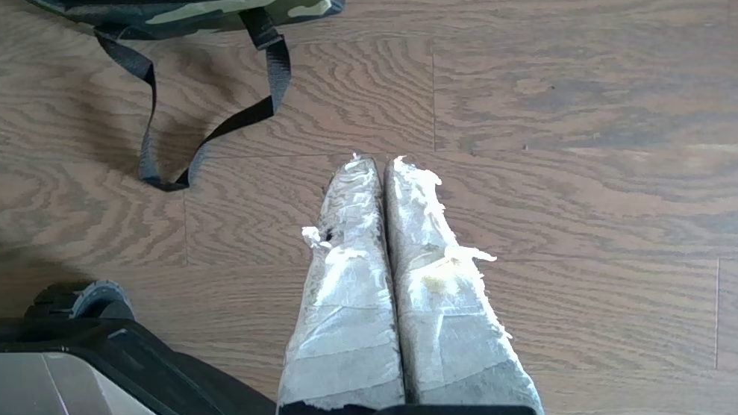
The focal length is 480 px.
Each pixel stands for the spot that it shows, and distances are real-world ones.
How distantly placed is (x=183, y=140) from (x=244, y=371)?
0.293 m

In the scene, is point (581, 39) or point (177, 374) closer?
point (177, 374)

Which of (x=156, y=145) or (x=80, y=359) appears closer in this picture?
(x=80, y=359)

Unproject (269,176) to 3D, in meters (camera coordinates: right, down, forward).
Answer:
(-0.120, -0.036, 0.570)

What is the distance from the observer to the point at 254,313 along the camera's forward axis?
583 millimetres

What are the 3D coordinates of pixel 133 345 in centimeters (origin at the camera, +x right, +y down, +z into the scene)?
(-18.7, 10.9, 37.0)

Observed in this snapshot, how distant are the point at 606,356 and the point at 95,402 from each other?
1.748ft

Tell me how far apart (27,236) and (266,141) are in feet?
1.082

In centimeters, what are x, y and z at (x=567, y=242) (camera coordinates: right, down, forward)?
(22.6, 4.0, 57.0)

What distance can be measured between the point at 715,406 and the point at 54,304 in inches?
29.18

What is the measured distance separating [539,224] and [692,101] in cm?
21.4

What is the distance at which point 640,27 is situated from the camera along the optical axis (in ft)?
1.817

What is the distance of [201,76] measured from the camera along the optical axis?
0.562 meters

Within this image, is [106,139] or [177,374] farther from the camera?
[106,139]

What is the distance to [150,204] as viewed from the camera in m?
0.575

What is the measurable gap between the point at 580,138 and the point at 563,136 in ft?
0.060

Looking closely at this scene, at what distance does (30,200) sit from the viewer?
1.892 feet

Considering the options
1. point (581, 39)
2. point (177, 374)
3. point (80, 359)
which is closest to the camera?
point (80, 359)

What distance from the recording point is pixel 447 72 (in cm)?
55.9

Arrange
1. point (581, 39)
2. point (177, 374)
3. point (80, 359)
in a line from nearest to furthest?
1. point (80, 359)
2. point (177, 374)
3. point (581, 39)

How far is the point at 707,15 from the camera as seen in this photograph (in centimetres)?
55.2

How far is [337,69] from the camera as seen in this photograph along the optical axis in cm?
56.1

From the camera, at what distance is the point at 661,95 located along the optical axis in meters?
0.558
